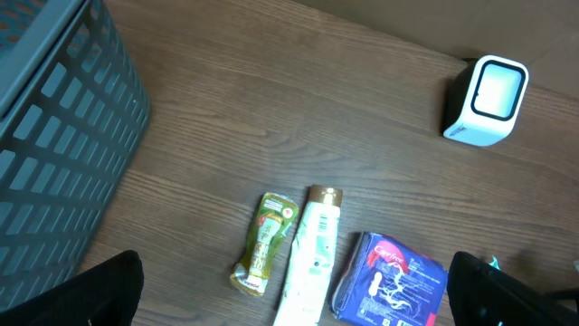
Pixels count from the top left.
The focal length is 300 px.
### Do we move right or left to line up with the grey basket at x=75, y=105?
left

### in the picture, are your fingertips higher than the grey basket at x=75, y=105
no

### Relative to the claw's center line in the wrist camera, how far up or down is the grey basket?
up: 0.6 cm

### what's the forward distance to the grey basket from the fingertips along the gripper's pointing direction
18.0 cm

